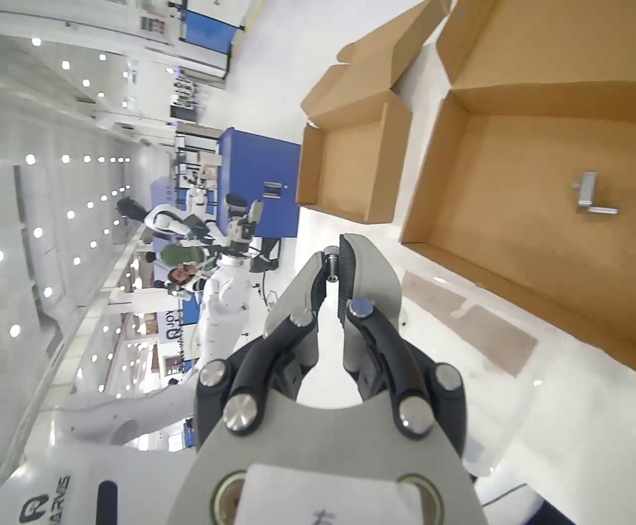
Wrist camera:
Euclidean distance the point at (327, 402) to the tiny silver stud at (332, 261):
73.3cm
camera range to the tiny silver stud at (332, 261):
12.4cm
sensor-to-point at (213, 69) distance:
460.5cm
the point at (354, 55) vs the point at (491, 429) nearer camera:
the point at (491, 429)
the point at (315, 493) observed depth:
4.4cm
